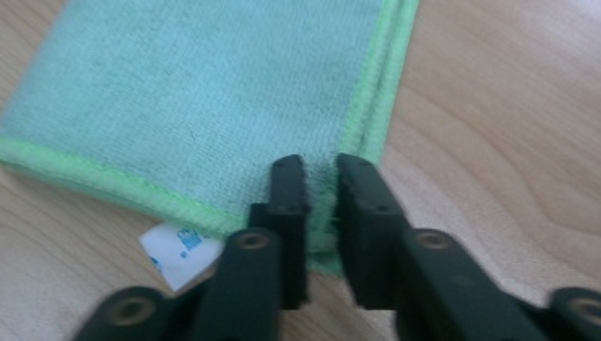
From the camera, how far is the point at [98, 124] in inches? Leave out the unit.
4.1

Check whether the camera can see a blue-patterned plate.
no

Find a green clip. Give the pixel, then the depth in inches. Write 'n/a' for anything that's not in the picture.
n/a

